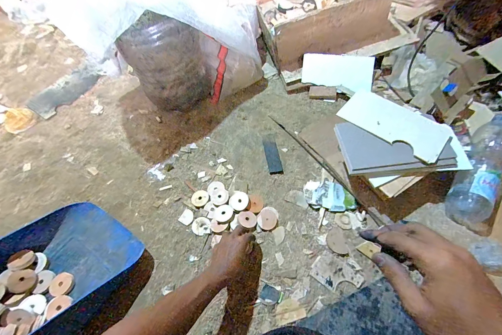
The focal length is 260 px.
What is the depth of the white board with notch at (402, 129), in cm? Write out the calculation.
Edges: (348, 100), (443, 148)
Real size ≈ 27.6 cm
Size in pixels = √((443 − 348)² + (148 − 100)²) = 106 px
Distance = focal length × real size ÷ size in pixels = 260 × 27.6 ÷ 106 = 67.7 cm
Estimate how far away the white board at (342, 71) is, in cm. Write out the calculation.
Edges: (301, 71), (372, 76)
Real size ≈ 25.0 cm
Size in pixels = √((372 − 301)² + (76 − 71)²) = 71 px
Distance = focal length × real size ÷ size in pixels = 260 × 25.0 ÷ 71 = 91.5 cm
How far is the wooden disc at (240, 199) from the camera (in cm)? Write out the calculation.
Edges: (228, 200), (249, 200)
Real size ≈ 5.7 cm
Size in pixels = 249 − 228 = 21 px
Distance = focal length × real size ÷ size in pixels = 260 × 5.7 ÷ 21 = 70.6 cm
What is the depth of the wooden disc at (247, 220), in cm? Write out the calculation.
Edges: (237, 219), (257, 219)
Real size ≈ 5.3 cm
Size in pixels = 257 − 237 = 20 px
Distance = focal length × real size ÷ size in pixels = 260 × 5.3 ÷ 20 = 68.9 cm
